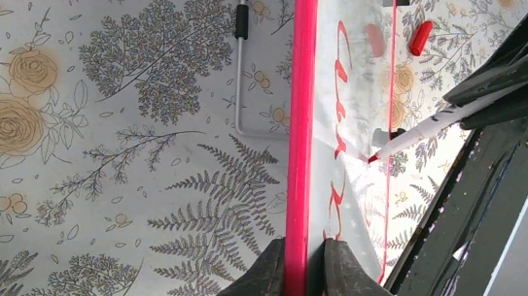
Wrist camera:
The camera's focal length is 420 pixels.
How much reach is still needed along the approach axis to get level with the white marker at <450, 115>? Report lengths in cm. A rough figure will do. 10 centimeters
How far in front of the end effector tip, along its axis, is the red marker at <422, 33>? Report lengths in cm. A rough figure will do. 34 centimeters
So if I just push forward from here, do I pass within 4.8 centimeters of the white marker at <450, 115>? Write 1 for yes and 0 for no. 0
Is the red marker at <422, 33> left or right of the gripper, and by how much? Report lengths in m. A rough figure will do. right by 0.12 meters
